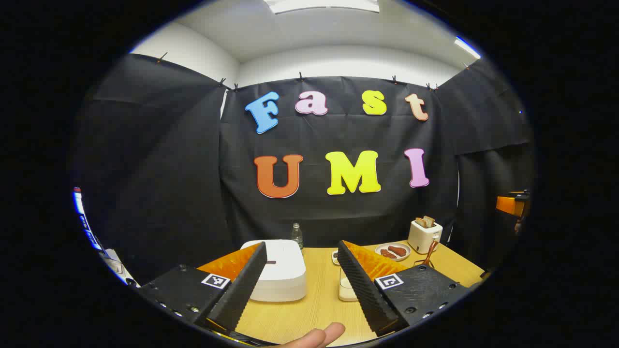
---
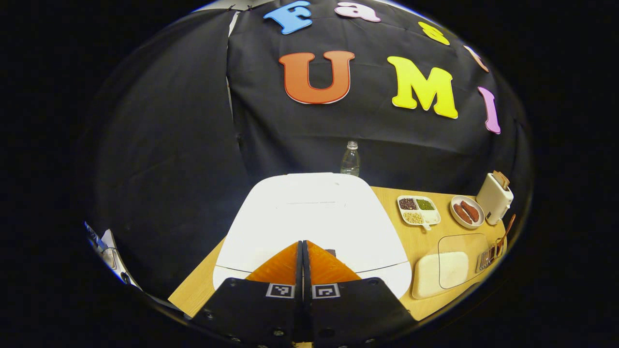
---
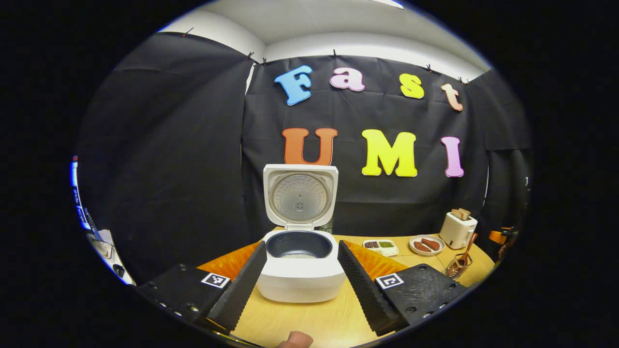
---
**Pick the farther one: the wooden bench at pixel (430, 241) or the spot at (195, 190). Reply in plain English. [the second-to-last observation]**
Checking the wooden bench at pixel (430, 241) against the spot at (195, 190), the farther from the camera turns out to be the spot at (195, 190).

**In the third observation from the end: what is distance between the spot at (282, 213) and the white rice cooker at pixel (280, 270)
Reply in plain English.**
The white rice cooker at pixel (280, 270) lies at a distance from the spot at (282, 213) of about 56.7 centimetres.

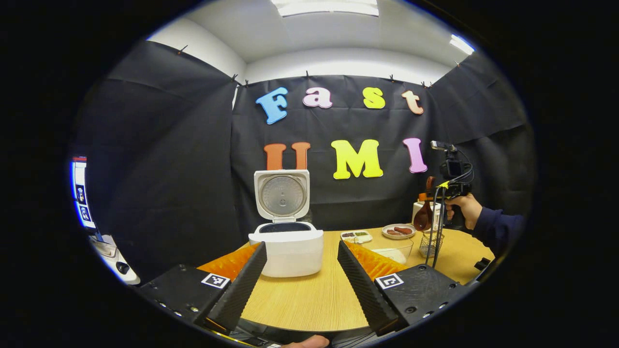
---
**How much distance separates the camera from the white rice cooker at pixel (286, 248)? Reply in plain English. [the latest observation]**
The white rice cooker at pixel (286, 248) appears at a camera distance of 36.0 centimetres.

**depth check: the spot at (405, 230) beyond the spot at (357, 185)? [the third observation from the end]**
Yes

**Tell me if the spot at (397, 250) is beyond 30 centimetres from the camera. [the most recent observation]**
Yes

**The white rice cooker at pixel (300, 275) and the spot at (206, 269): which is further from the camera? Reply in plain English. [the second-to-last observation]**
Between the spot at (206, 269) and the white rice cooker at pixel (300, 275), the one that lies farther from the camera is the white rice cooker at pixel (300, 275).

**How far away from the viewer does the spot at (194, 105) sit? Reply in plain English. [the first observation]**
Along the camera's viewing axis, the spot at (194, 105) is 69.2 centimetres out.

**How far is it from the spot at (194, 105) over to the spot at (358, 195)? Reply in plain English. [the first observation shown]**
The actual distance between the spot at (194, 105) and the spot at (358, 195) is close to 124.0 centimetres.

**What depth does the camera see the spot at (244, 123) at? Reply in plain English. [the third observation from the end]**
The camera sees the spot at (244, 123) at a depth of 64.6 centimetres.

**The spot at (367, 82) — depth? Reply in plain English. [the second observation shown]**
Relative to the camera, the spot at (367, 82) sits at a depth of 46.0 centimetres.

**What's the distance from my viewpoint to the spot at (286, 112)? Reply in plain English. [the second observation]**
The spot at (286, 112) has a depth from the camera of 58.5 centimetres.

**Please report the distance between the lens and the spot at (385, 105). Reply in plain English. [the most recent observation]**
The photo places the spot at (385, 105) at a depth of 97.3 centimetres.

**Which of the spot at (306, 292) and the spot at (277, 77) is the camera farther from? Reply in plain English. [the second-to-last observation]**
Comparing the spot at (306, 292) with the spot at (277, 77), the object at greater depth is the spot at (277, 77).

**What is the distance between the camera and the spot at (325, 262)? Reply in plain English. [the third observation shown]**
The spot at (325, 262) has a depth from the camera of 27.8 centimetres.

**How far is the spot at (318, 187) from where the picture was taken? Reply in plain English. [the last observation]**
Measured from the camera, the spot at (318, 187) is 97.8 centimetres away.

